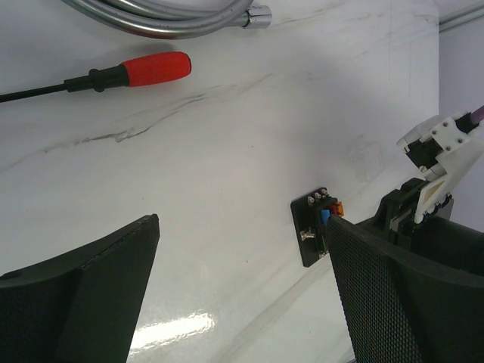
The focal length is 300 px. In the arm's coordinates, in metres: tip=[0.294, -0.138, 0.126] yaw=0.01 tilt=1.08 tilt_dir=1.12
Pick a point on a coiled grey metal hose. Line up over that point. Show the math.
Coiled grey metal hose: at (144, 18)
Spot straight below the gripper: (140, 209)
Error right in the picture ≈ -0.008 m
Error up in the picture ≈ 0.148 m
Picture right, in the arm's axes = (cos(yaw), sin(yaw)) = (cos(0.01), sin(0.01)) = (1.000, 0.010)
Picture up, in the arm's axes = (-sin(yaw), cos(yaw)) = (-0.010, 1.000)
Move = error right * picture right + error up * picture up = -0.008 * (1.000, 0.010) + 0.148 * (-0.010, 1.000) = (-0.009, 0.148) m
New position = tip + move = (0.294, -0.138) + (-0.009, 0.148) = (0.285, 0.010) m
Length of the move = sqrt((-0.009)^2 + 0.148^2) = 0.148 m
Lined up to begin with (within 0.02 m)? 0.148 >= 0.02, so no
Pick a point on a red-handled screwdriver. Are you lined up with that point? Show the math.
Red-handled screwdriver: at (163, 67)
Spot straight below the gripper: (140, 209)
Error right in the picture ≈ 0.009 m
Error up in the picture ≈ 0.114 m
Picture right, in the arm's axes = (cos(yaw), sin(yaw)) = (cos(0.01), sin(0.01)) = (1.000, 0.010)
Picture up, in the arm's axes = (-sin(yaw), cos(yaw)) = (-0.010, 1.000)
Move = error right * picture right + error up * picture up = 0.009 * (1.000, 0.010) + 0.114 * (-0.010, 1.000) = (0.008, 0.114) m
New position = tip + move = (0.294, -0.138) + (0.008, 0.114) = (0.302, -0.024) m
Length of the move = sqrt(0.008^2 + 0.114^2) = 0.114 m
Lined up (within 0.02 m)? 0.114 >= 0.02, so no
